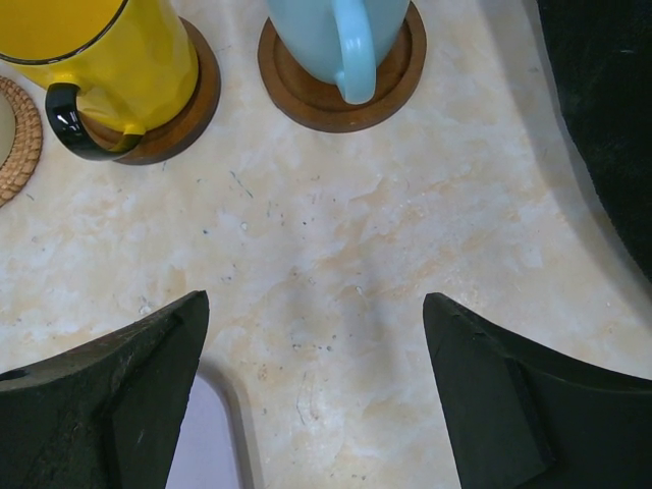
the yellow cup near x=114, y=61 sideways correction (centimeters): 9.9 to the left
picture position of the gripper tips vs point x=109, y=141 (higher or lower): lower
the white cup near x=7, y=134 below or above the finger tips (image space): above
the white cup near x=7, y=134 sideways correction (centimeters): 21.7 to the left
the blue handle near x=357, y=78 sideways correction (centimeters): 1.7 to the right
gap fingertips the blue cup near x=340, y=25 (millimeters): 108
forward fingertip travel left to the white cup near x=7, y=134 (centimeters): 15.7
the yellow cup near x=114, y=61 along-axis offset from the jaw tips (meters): 0.114
